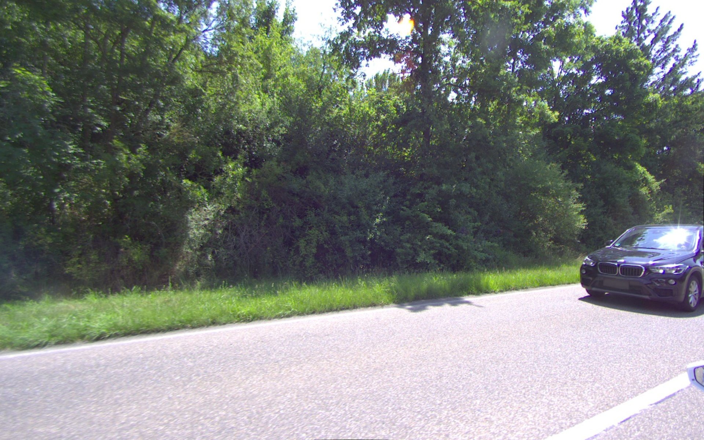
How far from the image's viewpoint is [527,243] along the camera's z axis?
16244mm

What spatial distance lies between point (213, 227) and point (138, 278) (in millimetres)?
2083

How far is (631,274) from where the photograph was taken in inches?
302

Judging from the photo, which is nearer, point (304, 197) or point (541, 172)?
point (304, 197)

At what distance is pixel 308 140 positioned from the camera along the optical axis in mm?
13499

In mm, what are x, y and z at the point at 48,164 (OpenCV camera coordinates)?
(-7241, -1333, 8548)

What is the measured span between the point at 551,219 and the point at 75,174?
17.0 metres

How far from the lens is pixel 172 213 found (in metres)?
9.49

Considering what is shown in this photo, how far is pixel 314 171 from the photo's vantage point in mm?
12884

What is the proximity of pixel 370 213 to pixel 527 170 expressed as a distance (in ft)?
27.7

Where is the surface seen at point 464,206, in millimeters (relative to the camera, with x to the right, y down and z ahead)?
(3973, -574, 13038)

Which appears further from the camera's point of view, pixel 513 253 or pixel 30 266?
pixel 513 253

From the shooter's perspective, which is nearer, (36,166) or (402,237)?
(36,166)

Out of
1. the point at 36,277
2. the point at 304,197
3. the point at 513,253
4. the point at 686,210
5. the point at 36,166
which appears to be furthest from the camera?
the point at 686,210

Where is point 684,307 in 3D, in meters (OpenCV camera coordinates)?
(6.16, 1.53, 6.76)

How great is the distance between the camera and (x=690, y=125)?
31322 millimetres

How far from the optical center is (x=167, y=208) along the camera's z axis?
30.9 feet

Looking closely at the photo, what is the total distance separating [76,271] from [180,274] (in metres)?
2.04

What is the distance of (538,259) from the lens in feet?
50.7

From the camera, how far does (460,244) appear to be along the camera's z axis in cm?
1161

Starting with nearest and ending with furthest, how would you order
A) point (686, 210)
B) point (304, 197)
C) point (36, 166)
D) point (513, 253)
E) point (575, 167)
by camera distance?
1. point (36, 166)
2. point (304, 197)
3. point (513, 253)
4. point (575, 167)
5. point (686, 210)

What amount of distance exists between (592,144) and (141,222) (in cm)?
2401

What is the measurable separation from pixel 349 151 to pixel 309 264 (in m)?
5.73
